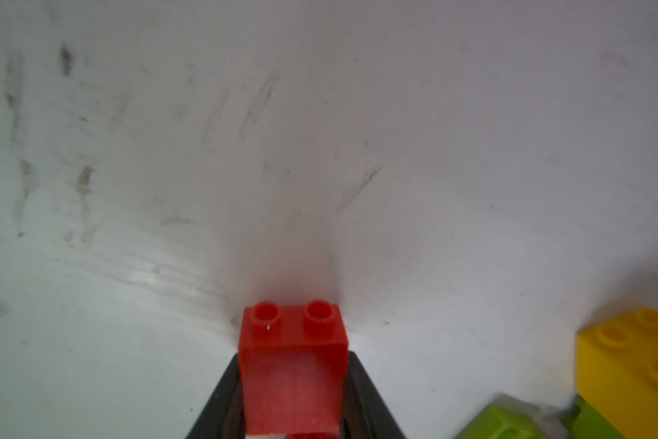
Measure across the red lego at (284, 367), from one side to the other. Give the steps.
Physical size ≈ 3.2 cm
Edge pixels: (240, 369), (346, 366)
Size in the image = √((346 - 240)² + (369 - 366)²) = 106 px
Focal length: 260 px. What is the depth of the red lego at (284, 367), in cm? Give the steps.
Distance = focal length × physical size / size in the image = 260 × 3.2 / 106 = 7.8 cm
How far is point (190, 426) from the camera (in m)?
0.115
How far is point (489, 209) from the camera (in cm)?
8.8
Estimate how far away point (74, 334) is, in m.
0.092
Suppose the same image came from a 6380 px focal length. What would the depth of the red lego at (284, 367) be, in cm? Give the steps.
Distance = focal length × physical size / size in the image = 6380 × 3.2 / 106 = 192.6 cm
